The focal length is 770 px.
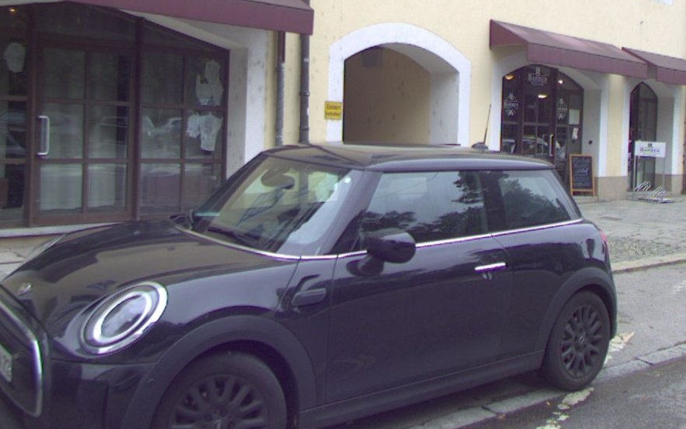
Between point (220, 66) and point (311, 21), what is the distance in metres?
1.42

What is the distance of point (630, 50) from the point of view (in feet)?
51.1

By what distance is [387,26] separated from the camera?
37.8 ft

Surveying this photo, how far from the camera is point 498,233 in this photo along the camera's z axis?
14.5 ft

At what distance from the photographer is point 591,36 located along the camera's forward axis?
50.1 ft

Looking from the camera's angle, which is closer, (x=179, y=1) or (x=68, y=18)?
(x=179, y=1)

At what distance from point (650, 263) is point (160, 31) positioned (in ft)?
22.1

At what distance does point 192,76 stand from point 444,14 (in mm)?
4503

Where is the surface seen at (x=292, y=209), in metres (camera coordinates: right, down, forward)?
(-0.33, -0.04, 5.14)

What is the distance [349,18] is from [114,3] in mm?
4115

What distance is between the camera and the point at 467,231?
4.47 meters

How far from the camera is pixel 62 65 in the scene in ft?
30.0

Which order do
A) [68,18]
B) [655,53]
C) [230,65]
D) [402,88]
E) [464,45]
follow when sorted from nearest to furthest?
[68,18]
[230,65]
[464,45]
[402,88]
[655,53]

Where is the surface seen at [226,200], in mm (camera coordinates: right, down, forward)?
(-716, -89, 4722)

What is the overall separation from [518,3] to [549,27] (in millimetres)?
1074

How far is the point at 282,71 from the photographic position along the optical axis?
397 inches

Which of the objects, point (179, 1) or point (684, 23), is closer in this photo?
point (179, 1)

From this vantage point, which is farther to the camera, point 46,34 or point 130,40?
point 130,40

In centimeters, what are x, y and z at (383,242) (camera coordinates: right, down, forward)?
(26, 17, 507)

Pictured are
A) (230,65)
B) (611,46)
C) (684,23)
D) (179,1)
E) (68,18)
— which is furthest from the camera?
(684,23)

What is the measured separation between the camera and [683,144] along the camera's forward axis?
60.6 ft

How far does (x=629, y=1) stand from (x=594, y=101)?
2.32 meters

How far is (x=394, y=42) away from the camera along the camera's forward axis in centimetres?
1211
